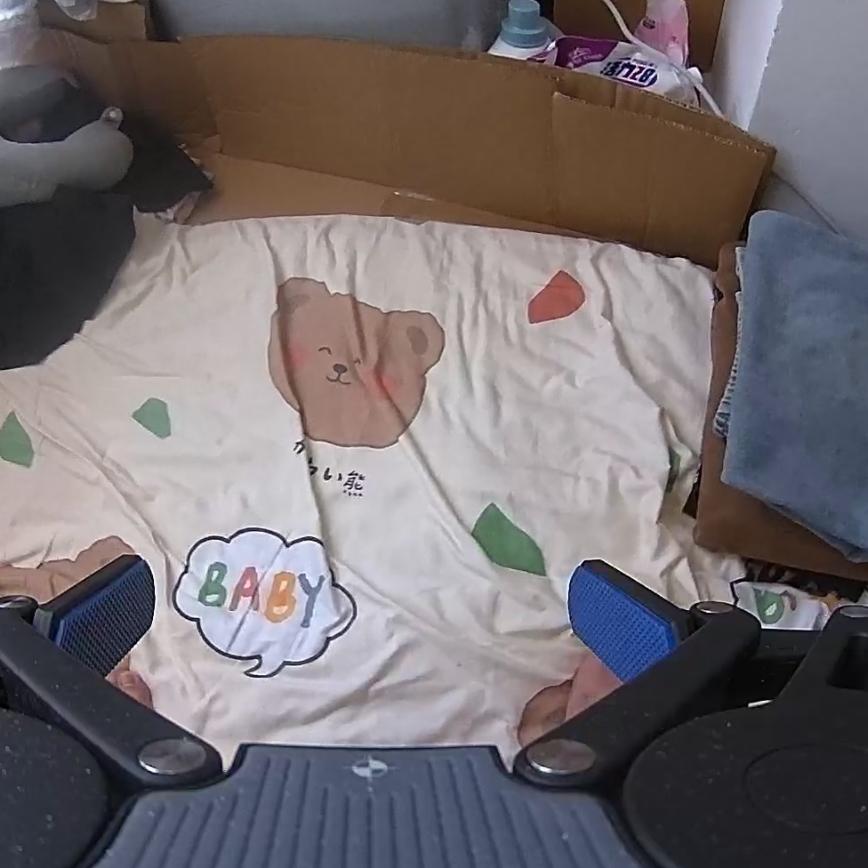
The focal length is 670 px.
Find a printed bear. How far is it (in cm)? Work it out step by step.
Position in the image: (352, 365)
Edge pixels: (269, 347), (423, 392)
Apparent span = √((423 - 269)² + (392 - 347)²) = 160 px
Actual span ≈ 18.1 cm
Distance from the camera = focal length × actual span / apparent span = 670 × 18.1 / 160 = 75.8 cm
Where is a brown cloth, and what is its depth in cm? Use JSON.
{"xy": [733, 521], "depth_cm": 52.5}
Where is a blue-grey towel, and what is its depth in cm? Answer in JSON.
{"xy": [841, 409], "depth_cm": 48.2}
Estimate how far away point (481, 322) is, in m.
0.717
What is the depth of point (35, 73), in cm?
82.5
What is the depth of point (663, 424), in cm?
61.8
